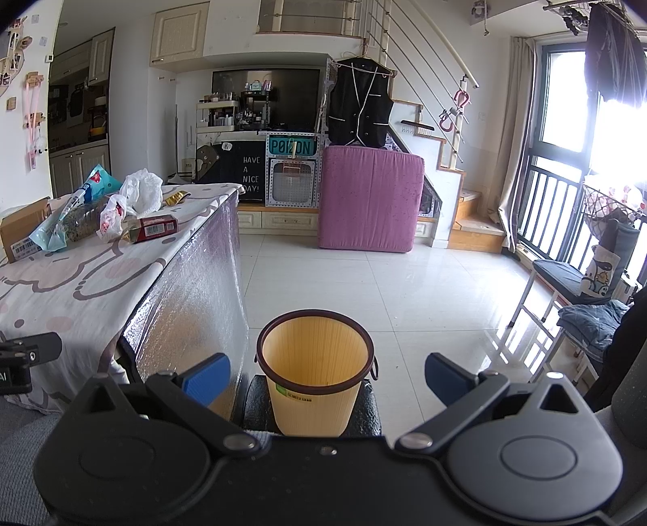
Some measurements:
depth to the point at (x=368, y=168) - 2.01 meters
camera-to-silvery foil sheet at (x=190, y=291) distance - 0.48 meters
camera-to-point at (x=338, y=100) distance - 1.87 meters
